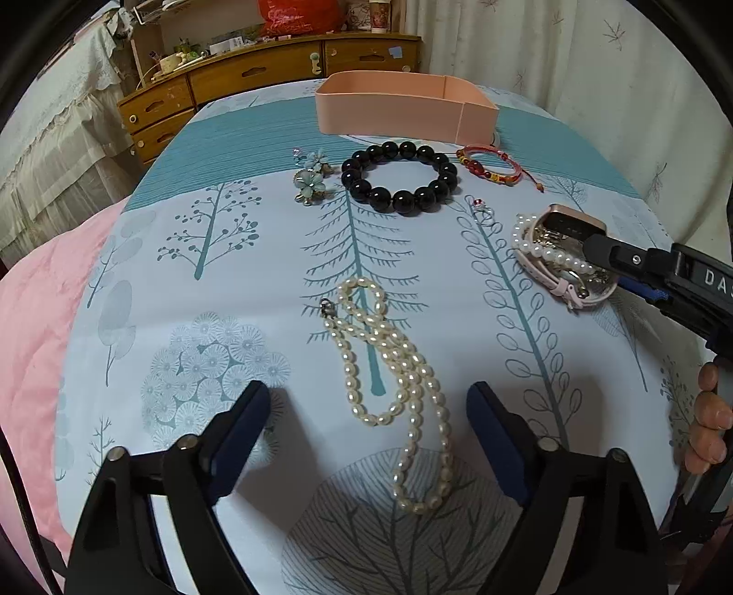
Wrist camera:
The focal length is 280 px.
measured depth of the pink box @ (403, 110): 21.2 centimeters
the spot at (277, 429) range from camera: 11.1 centimeters
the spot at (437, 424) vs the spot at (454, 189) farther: the spot at (454, 189)
